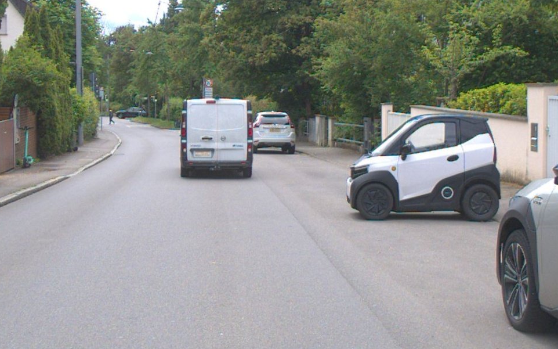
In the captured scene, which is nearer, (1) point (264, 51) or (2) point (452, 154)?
(2) point (452, 154)

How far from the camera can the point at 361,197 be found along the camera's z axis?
1457 cm

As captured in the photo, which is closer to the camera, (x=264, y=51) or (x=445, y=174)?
(x=445, y=174)

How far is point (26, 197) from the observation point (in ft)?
61.0

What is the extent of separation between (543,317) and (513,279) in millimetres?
539

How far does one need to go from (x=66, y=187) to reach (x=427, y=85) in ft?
51.2

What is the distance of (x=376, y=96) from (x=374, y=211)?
23.3m

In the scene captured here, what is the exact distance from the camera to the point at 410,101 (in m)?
33.8

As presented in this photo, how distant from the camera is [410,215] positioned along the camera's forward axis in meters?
15.1

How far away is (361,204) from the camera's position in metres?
14.6

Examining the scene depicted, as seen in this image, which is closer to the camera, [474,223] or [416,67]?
[474,223]

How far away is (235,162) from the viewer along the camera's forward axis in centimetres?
2287

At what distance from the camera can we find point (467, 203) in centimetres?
1443

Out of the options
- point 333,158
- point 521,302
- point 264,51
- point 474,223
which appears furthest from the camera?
point 264,51

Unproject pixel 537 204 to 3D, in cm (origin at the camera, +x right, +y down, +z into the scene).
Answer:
(189, 20, 701)

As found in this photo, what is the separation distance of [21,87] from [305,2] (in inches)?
1067

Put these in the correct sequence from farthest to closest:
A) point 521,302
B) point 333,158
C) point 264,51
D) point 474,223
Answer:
point 264,51
point 333,158
point 474,223
point 521,302

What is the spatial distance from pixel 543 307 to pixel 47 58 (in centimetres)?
2389

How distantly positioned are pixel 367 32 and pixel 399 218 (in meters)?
21.1

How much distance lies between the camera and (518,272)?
744 centimetres

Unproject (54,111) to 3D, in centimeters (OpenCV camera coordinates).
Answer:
(-786, -208, 3238)

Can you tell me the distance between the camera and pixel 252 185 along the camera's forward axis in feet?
68.9

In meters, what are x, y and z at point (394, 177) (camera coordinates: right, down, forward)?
(1.75, 0.05, 14.35)
